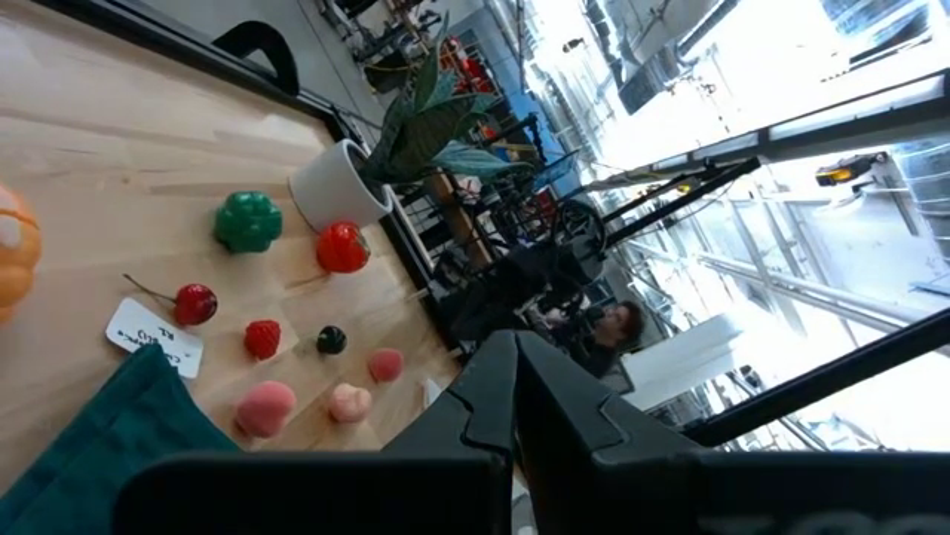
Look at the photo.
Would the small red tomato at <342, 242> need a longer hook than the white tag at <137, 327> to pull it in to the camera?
Yes

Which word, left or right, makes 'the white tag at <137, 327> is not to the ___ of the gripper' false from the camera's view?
Left

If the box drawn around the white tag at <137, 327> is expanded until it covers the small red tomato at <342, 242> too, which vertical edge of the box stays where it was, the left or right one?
Left

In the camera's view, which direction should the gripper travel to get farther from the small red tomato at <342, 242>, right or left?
Right

